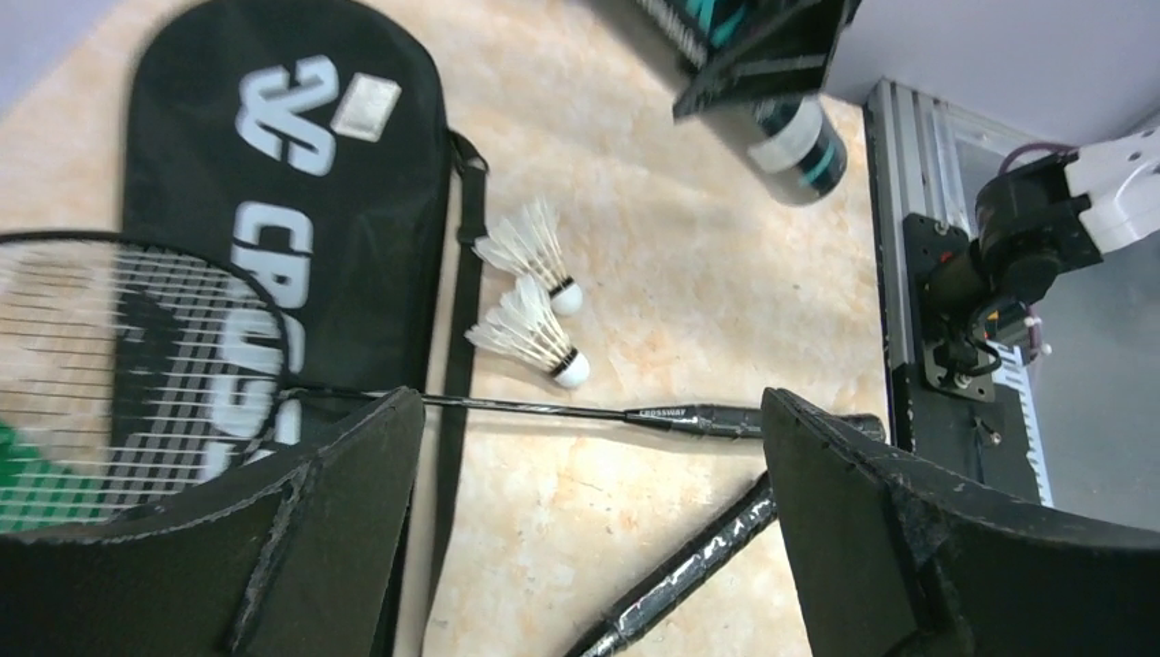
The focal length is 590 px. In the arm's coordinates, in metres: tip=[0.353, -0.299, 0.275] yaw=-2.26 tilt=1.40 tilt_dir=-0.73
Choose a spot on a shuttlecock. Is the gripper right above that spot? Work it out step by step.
Shuttlecock: pixel (517, 331)
Where the gripper would land: (512, 563)
Offset right in the picture ≈ -0.009 m
Offset up in the picture ≈ 0.138 m
Picture right, in the arm's axes = (cos(yaw), sin(yaw)) = (cos(-2.26), sin(-2.26)) = (-0.636, -0.772)
Picture up, in the arm's axes = (-sin(yaw), cos(yaw)) = (0.772, -0.636)
Move = offset right * picture right + offset up * picture up = -0.009 * (-0.636, -0.772) + 0.138 * (0.772, -0.636) = (0.112, -0.081) m
Goal = tip + move = (0.353, -0.299) + (0.112, -0.081) = (0.465, -0.380) m
Distance to move = sqrt(0.112^2 + (-0.081)^2) = 0.138 m
Lined up (within 0.02 m)? 0.138 >= 0.02, so no
